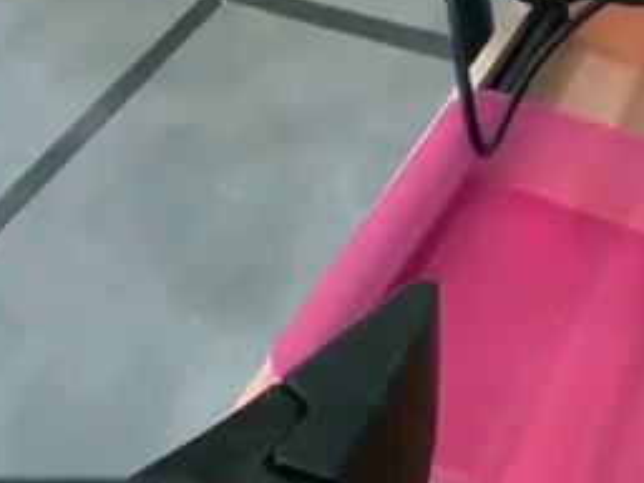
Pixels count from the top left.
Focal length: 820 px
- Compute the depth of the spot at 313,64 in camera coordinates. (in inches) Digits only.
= 80.5
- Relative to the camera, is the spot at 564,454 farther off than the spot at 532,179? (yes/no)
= no
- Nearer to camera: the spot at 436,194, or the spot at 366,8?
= spot at 436,194
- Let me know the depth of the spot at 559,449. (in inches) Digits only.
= 14.8
